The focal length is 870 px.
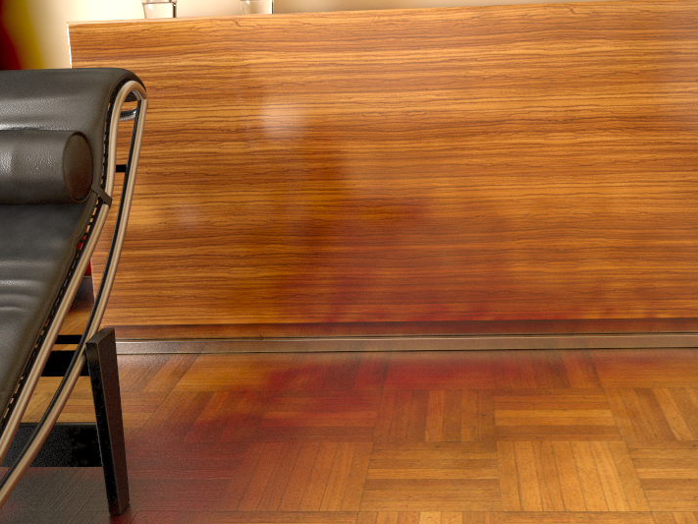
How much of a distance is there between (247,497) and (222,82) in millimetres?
1035

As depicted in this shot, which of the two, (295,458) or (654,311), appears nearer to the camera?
(295,458)

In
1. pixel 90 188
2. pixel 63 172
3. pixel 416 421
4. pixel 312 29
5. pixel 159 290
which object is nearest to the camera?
pixel 63 172

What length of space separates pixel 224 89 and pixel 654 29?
3.56ft

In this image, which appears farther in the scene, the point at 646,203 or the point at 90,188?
the point at 646,203

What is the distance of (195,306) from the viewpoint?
2379mm

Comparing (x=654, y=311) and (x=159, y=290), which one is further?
(x=159, y=290)

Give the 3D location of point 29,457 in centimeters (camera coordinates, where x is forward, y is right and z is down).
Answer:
(139, -48, 29)

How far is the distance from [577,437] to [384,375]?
21.6 inches

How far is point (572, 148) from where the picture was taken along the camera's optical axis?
84.0 inches

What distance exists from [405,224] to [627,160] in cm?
59

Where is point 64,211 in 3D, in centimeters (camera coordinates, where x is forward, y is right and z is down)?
(160, -51, -9)

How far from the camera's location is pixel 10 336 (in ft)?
4.60

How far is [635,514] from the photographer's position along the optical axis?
61.1 inches

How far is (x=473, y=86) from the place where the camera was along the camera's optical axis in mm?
2122

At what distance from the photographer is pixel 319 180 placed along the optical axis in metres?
2.24

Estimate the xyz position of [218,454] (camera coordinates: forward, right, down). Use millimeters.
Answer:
(1870, -268, 394)

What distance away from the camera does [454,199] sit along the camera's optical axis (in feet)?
7.24

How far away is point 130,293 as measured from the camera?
239 cm

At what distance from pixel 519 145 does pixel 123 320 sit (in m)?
1.16

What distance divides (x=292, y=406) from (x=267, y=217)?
0.50 m

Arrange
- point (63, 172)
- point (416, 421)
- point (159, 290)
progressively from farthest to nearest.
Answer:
point (159, 290)
point (416, 421)
point (63, 172)

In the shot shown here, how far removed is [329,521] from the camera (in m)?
1.60
